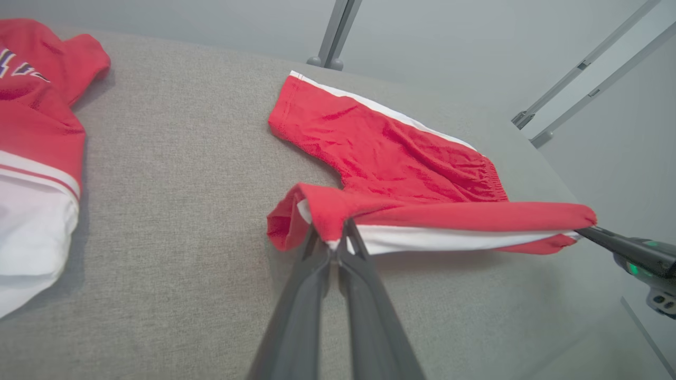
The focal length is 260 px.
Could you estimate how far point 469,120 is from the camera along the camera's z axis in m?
0.525

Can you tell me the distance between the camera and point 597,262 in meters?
0.411

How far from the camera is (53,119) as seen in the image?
0.612ft

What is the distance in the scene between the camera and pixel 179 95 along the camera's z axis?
0.880 feet

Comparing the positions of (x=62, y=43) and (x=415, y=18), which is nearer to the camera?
(x=62, y=43)

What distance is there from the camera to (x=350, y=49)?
2.328ft

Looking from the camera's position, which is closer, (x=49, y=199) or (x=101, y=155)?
(x=49, y=199)

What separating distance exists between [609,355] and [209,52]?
0.657 m

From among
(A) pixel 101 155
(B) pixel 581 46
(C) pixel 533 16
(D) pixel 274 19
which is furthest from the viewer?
(B) pixel 581 46

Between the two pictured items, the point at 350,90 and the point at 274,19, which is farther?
the point at 274,19

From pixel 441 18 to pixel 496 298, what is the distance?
0.742 metres

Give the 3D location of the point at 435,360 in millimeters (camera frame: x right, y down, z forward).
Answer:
(87, 140, 225)

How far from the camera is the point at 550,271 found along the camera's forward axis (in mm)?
347

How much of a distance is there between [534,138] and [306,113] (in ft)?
3.957

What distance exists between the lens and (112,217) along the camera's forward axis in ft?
0.602

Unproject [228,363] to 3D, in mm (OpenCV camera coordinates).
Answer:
(-73, 109, 171)

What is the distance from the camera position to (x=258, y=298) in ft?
0.641

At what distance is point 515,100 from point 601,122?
306mm

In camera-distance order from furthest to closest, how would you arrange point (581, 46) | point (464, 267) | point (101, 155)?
point (581, 46) → point (464, 267) → point (101, 155)

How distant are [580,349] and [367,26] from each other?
2.521 feet

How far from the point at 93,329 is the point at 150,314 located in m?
0.031

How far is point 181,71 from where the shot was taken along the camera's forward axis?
294mm

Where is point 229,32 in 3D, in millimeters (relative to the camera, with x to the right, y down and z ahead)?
(-246, -388, 580)
